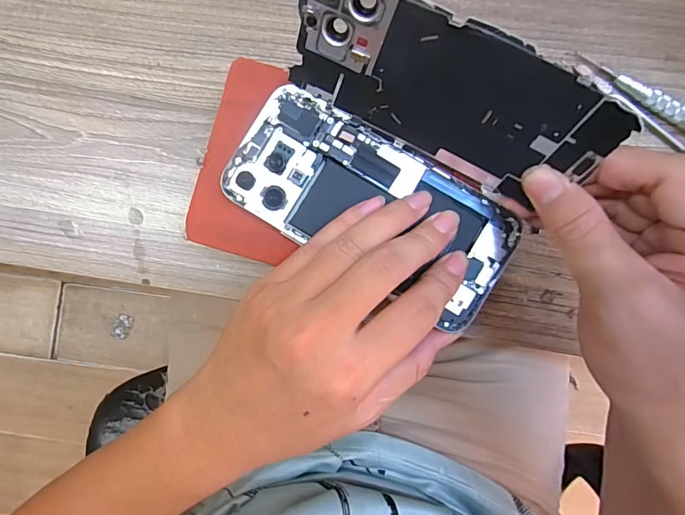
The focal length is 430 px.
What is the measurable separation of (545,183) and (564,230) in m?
0.02

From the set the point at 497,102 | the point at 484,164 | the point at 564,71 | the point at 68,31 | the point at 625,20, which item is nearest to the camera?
the point at 564,71

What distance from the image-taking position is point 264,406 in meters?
0.22

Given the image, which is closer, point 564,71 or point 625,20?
point 564,71

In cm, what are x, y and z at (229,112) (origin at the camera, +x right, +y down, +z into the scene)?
(-6.9, -8.7, 24.9)

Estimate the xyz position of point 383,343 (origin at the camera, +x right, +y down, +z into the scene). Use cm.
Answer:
(1.7, 3.9, 20.7)

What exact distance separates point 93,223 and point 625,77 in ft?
1.21

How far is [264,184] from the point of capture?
24.4 cm

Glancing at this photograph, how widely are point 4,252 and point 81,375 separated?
881mm

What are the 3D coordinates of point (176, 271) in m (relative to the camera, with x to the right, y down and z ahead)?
(-0.115, 0.009, 0.284)

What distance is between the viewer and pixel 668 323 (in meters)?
0.20

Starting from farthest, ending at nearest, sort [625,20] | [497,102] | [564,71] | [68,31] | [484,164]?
[625,20] > [68,31] > [484,164] > [497,102] > [564,71]

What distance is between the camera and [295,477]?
382mm

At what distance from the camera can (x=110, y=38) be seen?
0.28 metres

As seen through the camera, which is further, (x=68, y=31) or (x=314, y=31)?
(x=68, y=31)

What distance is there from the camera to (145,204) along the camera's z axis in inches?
11.11

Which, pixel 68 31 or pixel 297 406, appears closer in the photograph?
pixel 297 406

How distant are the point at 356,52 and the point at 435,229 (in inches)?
3.98

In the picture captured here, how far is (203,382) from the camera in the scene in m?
0.24

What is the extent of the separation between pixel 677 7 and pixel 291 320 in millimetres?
332

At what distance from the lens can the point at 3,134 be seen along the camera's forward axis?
271 mm

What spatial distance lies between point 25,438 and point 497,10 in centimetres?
126.3

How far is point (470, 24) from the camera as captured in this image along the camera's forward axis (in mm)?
189
